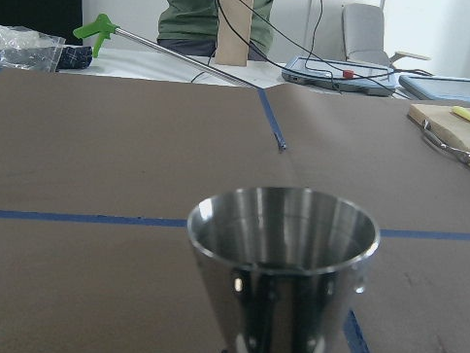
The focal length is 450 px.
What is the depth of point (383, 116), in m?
0.647
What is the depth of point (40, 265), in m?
0.285
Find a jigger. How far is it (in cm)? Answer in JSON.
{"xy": [283, 253], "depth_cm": 21.2}
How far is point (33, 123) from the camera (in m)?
0.497
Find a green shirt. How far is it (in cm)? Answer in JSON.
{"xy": [190, 17], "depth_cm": 157.1}
